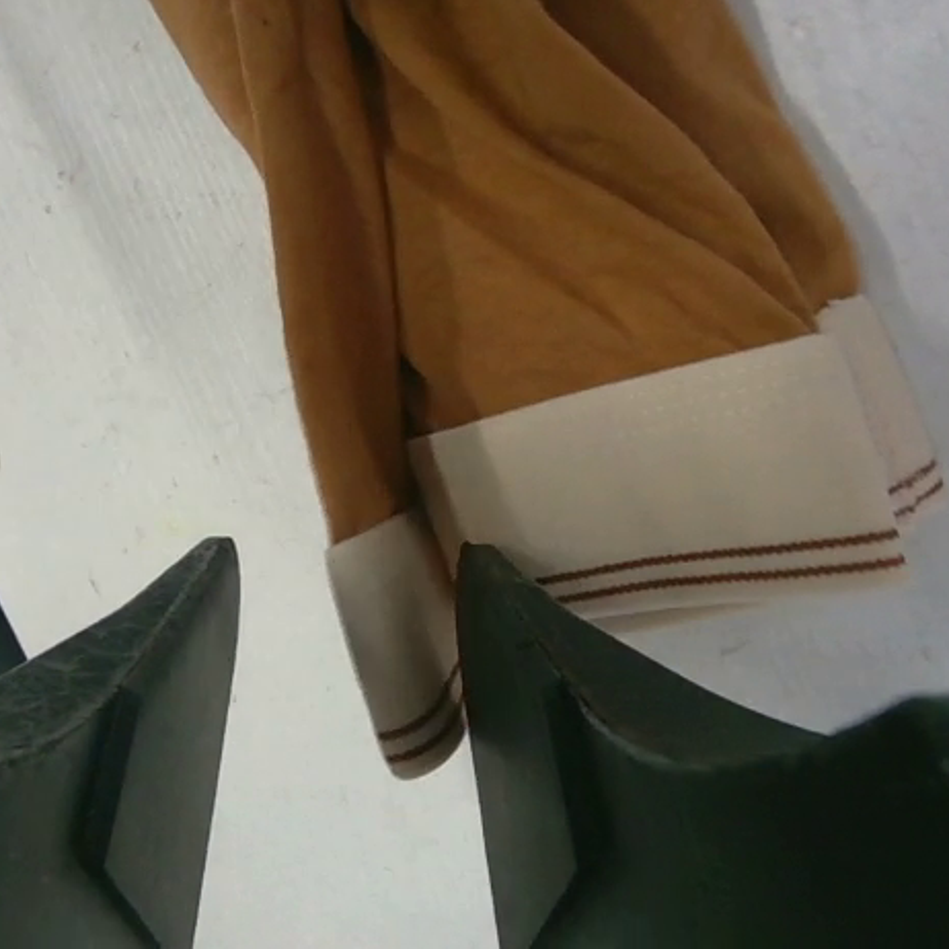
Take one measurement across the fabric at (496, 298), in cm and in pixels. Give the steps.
Actual size ≈ 8.3 cm
Endpoints: (293, 363), (826, 195)
Apparent size = √((826 - 293)² + (363 - 195)²) = 559 px
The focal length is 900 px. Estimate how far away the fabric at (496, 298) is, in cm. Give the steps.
Depth = focal length × actual size / apparent size = 900 × 8.3 / 559 = 13.4 cm
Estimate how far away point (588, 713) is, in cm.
7.7
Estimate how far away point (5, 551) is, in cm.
29.6
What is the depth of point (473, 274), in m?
0.145
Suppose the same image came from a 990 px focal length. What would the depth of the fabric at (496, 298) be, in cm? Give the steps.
Depth = focal length × actual size / apparent size = 990 × 8.3 / 559 = 14.7 cm
